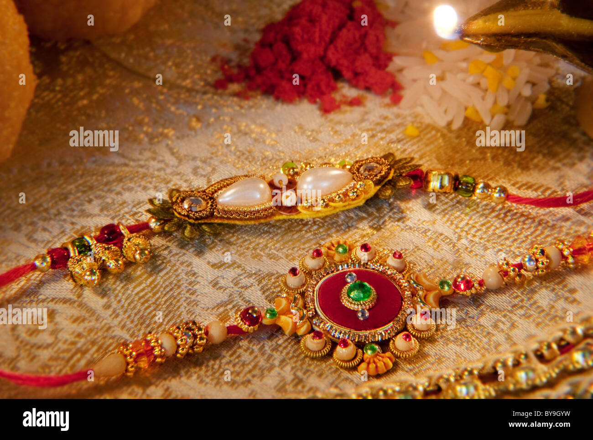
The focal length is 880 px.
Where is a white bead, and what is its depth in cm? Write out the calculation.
Position in the image: (322, 181)
Opposite edges: (296, 187), (351, 174)
Size in pixels = sqrt((351 - 296)**2 + (187 - 174)**2) = 57 px
True size ~ 1.3 cm
Depth = focal length * true size / size in pixels = 880 * 1.3 / 57 = 20.1 cm
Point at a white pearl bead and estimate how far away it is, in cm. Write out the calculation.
Position in the image: (245, 193)
Opposite edges: (216, 199), (270, 189)
Size in pixels = sqrt((270 - 216)**2 + (199 - 189)**2) = 55 px
True size ~ 1.2 cm
Depth = focal length * true size / size in pixels = 880 * 1.2 / 55 = 19.2 cm
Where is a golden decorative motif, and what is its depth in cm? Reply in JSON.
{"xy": [290, 315], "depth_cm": 18.1}
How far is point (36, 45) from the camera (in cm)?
24.1
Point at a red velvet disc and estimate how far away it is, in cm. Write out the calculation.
Position in the image: (349, 315)
Opposite edges: (316, 296), (401, 303)
Size in pixels = sqrt((401 - 316)**2 + (303 - 296)**2) = 85 px
True size ~ 1.7 cm
Depth = focal length * true size / size in pixels = 880 * 1.7 / 85 = 17.6 cm
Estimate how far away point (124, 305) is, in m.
0.189
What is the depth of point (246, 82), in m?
0.241
